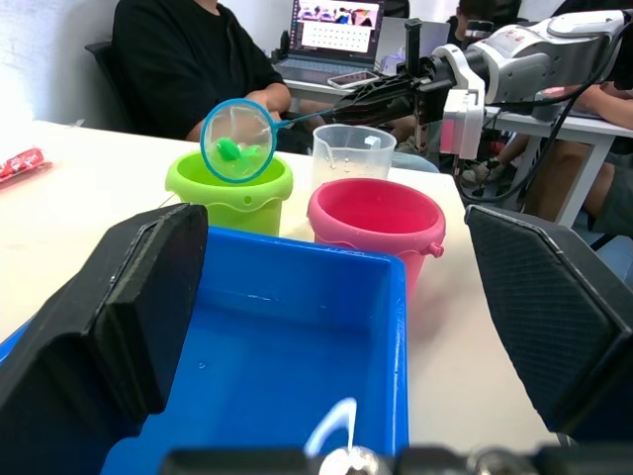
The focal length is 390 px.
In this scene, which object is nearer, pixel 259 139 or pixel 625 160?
pixel 259 139

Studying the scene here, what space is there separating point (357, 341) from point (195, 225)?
226 mm

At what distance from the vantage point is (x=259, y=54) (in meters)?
1.154

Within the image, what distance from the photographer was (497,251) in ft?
0.280

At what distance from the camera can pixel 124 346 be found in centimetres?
6.1

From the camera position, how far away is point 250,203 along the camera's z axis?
12.61 inches

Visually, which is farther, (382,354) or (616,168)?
(616,168)

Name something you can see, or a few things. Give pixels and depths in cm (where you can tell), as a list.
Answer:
- clear plastic cup (354, 153)
- tiny green toy fish (229, 149): 34.5 cm

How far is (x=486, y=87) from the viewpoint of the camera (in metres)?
0.365

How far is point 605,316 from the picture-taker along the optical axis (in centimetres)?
5.7

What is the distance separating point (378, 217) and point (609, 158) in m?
1.114

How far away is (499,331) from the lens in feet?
0.279

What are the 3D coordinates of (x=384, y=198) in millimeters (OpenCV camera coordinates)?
(62, -34, 354)

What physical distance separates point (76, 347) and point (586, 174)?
1267 mm

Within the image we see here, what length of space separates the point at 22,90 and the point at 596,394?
3.222 ft

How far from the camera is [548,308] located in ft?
0.223

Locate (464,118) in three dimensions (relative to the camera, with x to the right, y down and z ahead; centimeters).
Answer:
(11.5, -9.1, 29.8)

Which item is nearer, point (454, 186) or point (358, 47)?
point (454, 186)
